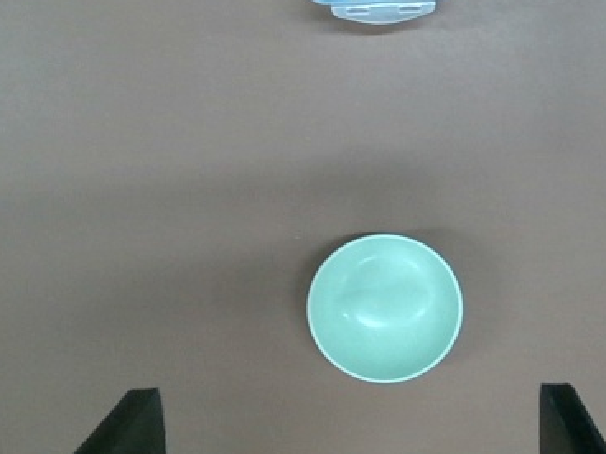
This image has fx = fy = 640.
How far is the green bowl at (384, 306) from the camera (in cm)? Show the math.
Actual span: about 13.6 cm
Edges: (308, 308), (461, 308)
Span in the image = 461 - 308 = 153 px
Depth = focal length * actual span / span in the image = 640 * 13.6 / 153 = 56.9 cm
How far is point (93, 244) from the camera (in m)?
0.593
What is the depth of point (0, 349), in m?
0.606
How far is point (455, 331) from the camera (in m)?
0.563
